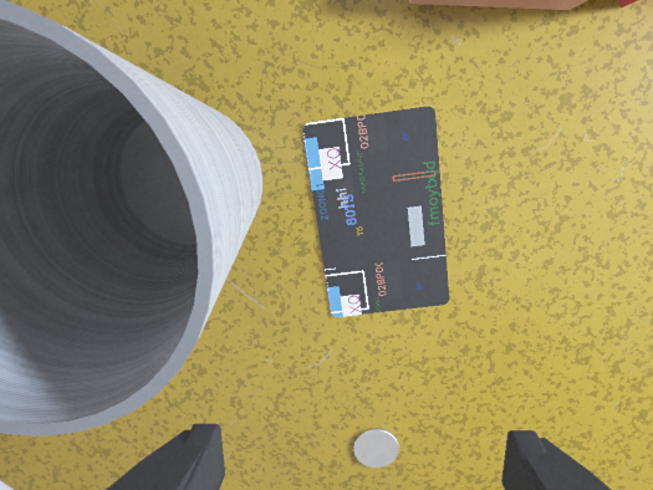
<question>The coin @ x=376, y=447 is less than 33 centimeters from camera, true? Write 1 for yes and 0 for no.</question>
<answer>1</answer>
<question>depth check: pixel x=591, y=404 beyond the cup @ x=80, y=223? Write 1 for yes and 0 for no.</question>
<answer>1</answer>
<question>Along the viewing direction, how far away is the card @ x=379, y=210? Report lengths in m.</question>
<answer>Depth: 0.197 meters.</answer>
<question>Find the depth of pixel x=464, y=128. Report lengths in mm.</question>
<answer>Approximately 187 millimeters.</answer>
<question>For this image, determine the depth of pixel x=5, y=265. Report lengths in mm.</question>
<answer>Its depth is about 139 millimeters.</answer>
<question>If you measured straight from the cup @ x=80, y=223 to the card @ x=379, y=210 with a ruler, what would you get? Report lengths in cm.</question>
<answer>~11.5 centimeters</answer>
